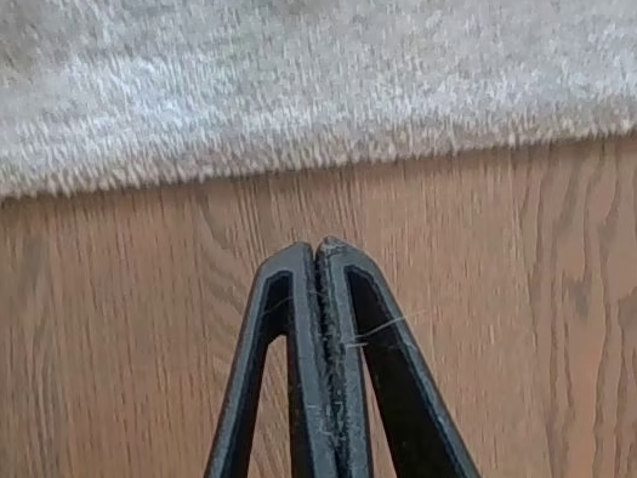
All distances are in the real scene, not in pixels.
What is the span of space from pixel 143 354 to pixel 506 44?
37.6 centimetres

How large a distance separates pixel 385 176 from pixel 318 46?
0.116m

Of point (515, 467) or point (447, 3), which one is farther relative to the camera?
point (447, 3)

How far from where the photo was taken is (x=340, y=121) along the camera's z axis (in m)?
0.625

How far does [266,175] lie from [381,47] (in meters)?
0.136

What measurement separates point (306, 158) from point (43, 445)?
1.006 feet

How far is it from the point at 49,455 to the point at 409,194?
350mm

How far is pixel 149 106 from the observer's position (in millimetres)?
620

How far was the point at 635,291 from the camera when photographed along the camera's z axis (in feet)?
2.041

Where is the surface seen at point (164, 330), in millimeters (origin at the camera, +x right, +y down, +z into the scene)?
(-123, 73, 604)

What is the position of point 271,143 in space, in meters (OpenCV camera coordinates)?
(-0.040, -0.073, 0.620)

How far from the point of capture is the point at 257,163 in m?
0.618

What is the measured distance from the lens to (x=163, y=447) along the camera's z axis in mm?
590

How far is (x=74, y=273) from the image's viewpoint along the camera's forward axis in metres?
0.608

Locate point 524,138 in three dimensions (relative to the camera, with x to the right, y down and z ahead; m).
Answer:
(0.158, -0.076, 0.631)

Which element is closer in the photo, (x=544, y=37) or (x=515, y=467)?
(x=515, y=467)

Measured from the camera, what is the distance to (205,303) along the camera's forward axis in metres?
0.608

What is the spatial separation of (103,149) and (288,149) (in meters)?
0.146

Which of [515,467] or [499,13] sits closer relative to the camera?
[515,467]

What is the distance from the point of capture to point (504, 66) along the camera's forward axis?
0.639m

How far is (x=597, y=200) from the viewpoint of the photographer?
2.071ft
